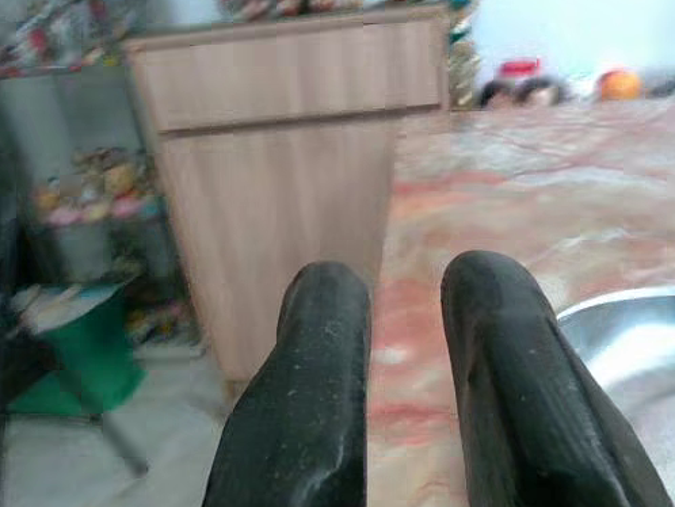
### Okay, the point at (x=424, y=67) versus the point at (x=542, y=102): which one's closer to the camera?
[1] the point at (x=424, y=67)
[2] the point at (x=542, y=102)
1

